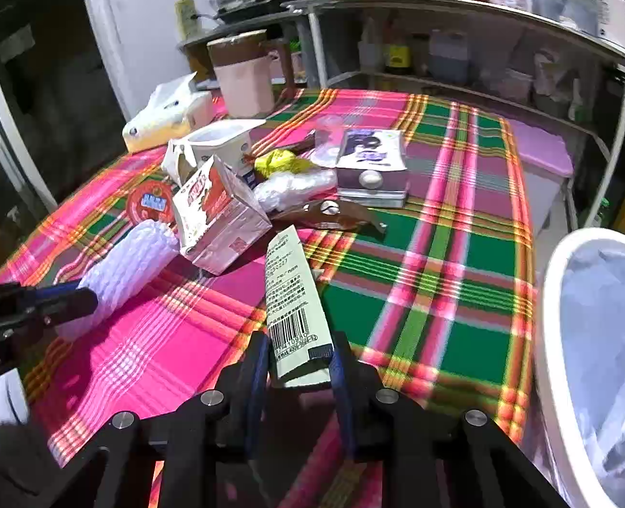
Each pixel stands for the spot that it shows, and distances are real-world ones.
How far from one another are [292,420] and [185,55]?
157.4 cm

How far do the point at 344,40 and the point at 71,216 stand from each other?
1.13 meters

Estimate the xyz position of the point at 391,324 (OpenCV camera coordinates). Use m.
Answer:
(0.042, 0.037, 0.151)

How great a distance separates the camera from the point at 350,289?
0.17 m

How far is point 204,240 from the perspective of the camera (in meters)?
0.17

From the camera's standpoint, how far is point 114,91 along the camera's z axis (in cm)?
103.9

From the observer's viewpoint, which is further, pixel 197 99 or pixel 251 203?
pixel 197 99

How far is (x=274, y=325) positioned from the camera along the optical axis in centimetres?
12.4

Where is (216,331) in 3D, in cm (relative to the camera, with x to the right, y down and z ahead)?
(-5.5, 4.4, 16.0)

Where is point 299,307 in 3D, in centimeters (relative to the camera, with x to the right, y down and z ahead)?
(-0.6, 2.3, 12.4)

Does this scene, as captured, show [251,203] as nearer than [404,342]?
No

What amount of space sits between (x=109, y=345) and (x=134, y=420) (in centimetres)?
13.2

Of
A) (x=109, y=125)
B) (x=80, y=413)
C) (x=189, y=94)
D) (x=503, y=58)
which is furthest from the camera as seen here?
(x=109, y=125)

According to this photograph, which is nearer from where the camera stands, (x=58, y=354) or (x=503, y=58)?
(x=58, y=354)

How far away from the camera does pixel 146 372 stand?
14.3 centimetres

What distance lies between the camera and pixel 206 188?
186 millimetres

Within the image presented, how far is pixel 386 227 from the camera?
204mm

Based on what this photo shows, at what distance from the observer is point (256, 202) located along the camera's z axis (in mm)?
188

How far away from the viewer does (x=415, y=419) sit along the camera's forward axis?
0.07 metres

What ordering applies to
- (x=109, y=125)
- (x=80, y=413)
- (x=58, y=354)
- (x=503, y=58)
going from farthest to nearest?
(x=109, y=125), (x=503, y=58), (x=58, y=354), (x=80, y=413)

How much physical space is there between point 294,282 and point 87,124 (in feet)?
8.99

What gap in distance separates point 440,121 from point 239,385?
0.38 m

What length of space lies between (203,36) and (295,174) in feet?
4.20
